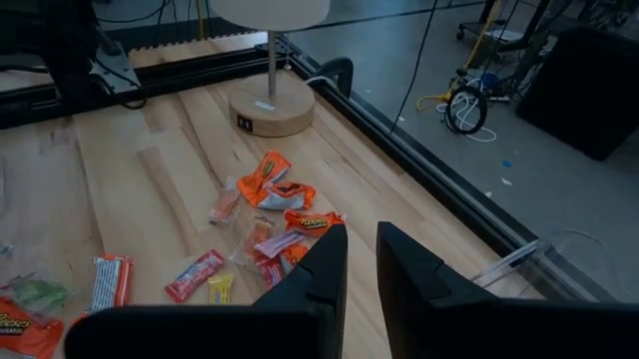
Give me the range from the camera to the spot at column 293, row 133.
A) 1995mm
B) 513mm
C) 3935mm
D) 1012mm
B) 513mm
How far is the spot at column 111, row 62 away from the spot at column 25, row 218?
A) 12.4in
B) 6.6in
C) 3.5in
A) 12.4in
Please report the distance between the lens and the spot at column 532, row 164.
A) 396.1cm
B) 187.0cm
B) 187.0cm
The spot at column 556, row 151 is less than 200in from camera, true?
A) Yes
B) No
A) Yes
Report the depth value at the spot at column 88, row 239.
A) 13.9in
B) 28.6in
A) 13.9in
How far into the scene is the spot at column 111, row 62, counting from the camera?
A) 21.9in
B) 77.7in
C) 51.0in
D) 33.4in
A) 21.9in
